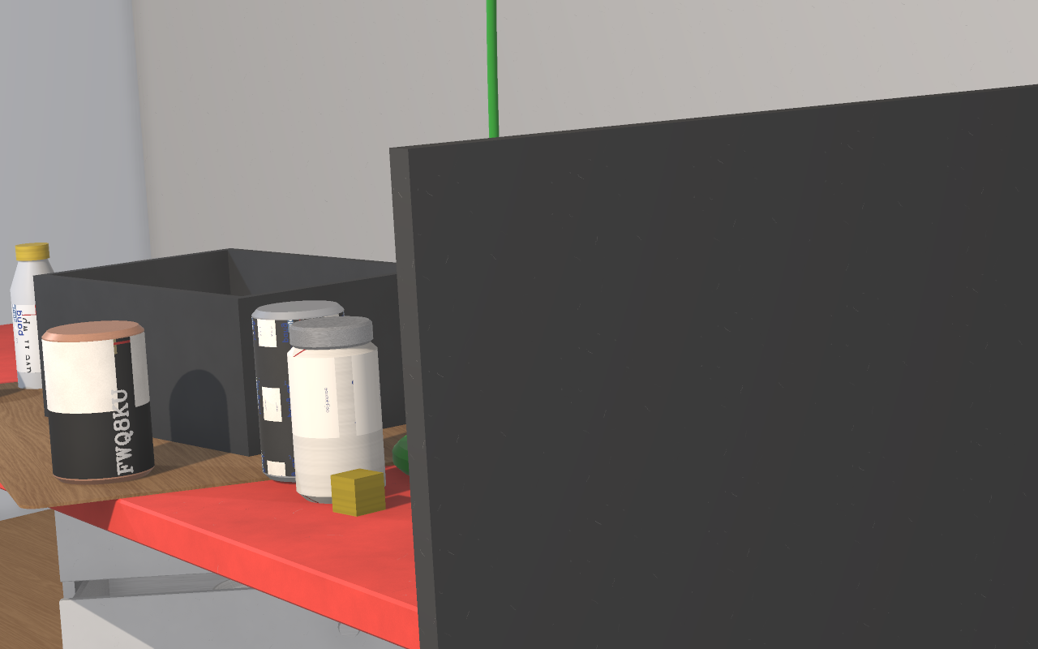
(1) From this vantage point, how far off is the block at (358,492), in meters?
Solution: 1.62
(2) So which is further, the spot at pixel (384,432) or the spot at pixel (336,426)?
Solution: spot at pixel (384,432)
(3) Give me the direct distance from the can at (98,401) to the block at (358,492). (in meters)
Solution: 0.24
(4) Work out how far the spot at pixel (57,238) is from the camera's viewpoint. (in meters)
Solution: 5.65
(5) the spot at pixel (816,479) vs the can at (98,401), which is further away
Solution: can at (98,401)
